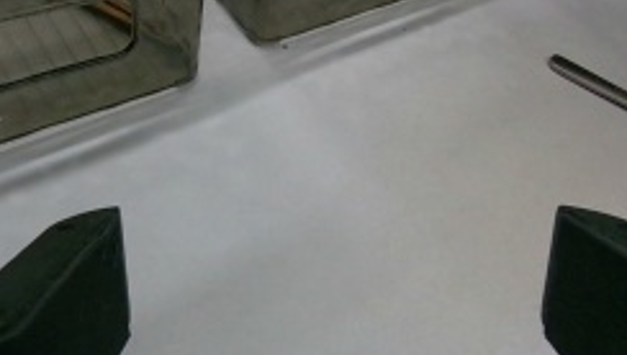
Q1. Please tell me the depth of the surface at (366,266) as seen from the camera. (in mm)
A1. Depth: 231 mm.

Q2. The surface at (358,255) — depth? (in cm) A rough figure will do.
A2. It's roughly 23 cm from the lens.

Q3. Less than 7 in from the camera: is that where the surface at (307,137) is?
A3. No.

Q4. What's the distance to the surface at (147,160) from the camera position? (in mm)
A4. About 238 mm from the camera.

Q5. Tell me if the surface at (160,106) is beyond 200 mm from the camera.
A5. Yes.

